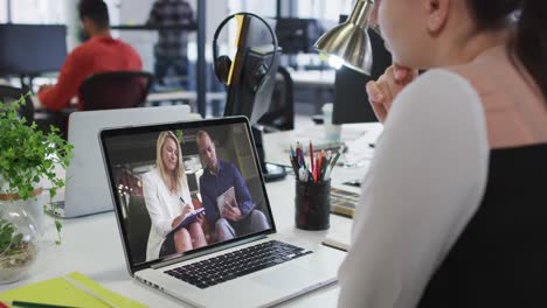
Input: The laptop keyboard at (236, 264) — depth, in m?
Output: around 1.636 meters
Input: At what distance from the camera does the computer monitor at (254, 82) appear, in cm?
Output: around 213.3 centimeters
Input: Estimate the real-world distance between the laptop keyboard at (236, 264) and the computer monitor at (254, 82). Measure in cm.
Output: around 61.5 centimeters
